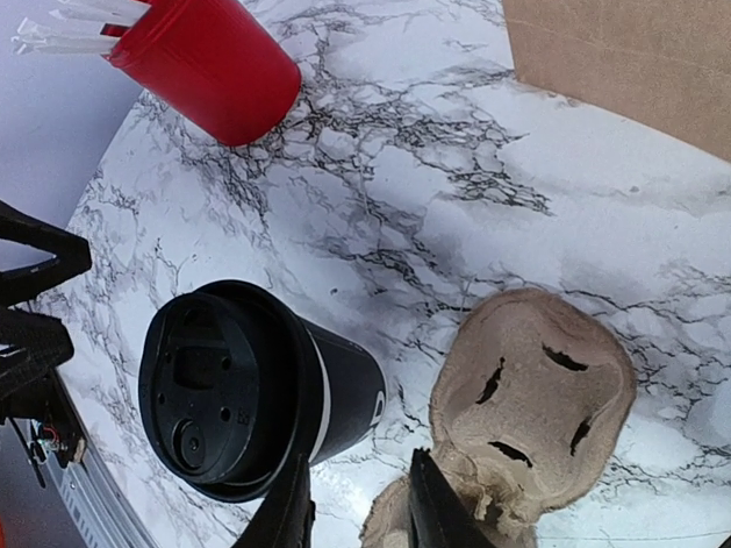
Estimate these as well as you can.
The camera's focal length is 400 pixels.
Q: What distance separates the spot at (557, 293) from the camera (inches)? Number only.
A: 8.0
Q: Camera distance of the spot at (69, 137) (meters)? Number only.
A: 0.443
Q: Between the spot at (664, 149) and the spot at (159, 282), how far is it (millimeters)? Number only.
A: 412
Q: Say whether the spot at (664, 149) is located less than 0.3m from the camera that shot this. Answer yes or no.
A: Yes.
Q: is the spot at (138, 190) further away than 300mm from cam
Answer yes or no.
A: Yes.
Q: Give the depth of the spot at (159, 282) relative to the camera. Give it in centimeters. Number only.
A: 33.8
